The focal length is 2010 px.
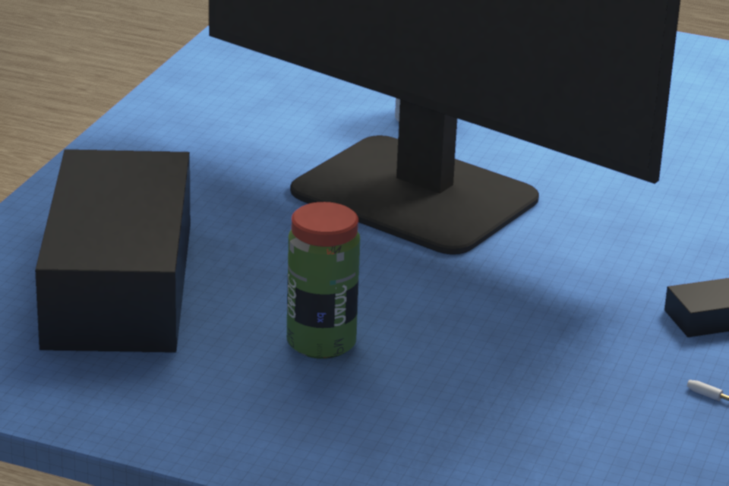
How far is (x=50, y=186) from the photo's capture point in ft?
6.807

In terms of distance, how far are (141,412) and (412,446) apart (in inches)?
9.22

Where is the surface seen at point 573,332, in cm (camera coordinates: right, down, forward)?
(19.3, 8.2, 185.9)

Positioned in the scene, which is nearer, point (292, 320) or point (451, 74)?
point (292, 320)

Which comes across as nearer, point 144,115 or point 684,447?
point 684,447

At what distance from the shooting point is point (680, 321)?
6.127ft

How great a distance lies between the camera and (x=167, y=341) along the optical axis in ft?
5.896

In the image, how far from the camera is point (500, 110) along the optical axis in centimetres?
196.9

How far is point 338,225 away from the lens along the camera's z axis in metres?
1.750

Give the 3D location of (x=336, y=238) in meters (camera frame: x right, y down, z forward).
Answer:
(-0.024, -0.004, 1.742)

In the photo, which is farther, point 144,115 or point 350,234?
point 144,115

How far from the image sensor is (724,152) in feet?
7.215

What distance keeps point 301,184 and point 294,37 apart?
15.5 cm

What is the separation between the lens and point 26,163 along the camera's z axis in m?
3.718

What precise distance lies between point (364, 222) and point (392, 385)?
0.293m

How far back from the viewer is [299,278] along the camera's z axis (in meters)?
1.765

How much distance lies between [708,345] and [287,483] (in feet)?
1.456
